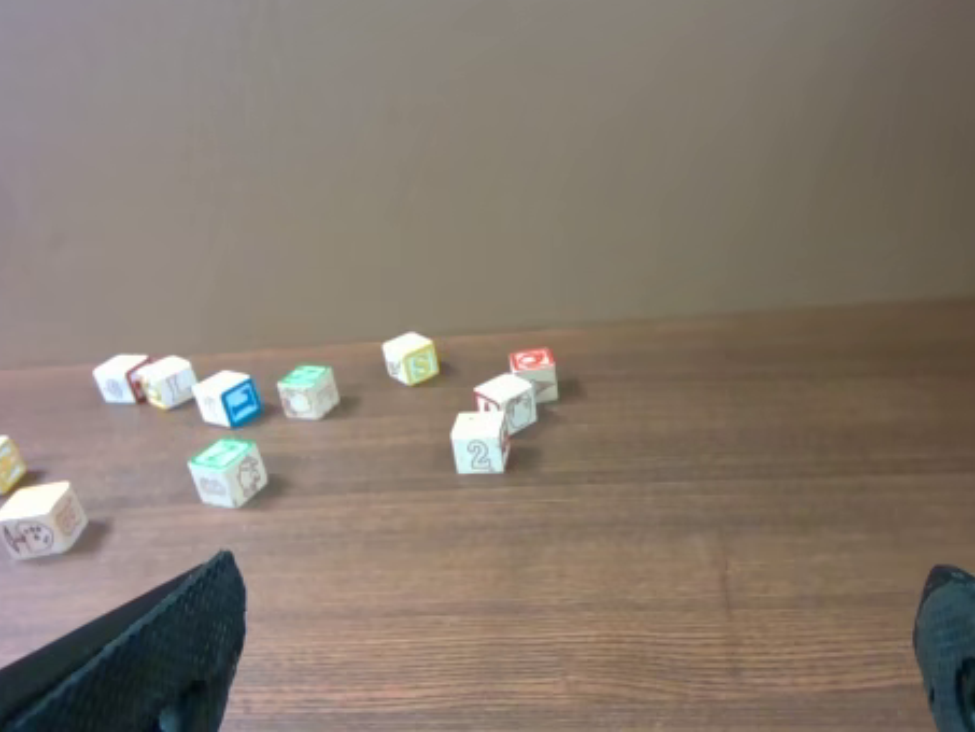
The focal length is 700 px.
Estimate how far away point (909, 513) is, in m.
0.376
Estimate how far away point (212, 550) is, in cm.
39.4
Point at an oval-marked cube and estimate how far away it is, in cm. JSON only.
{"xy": [39, 517], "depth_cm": 39.1}
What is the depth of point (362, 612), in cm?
34.3
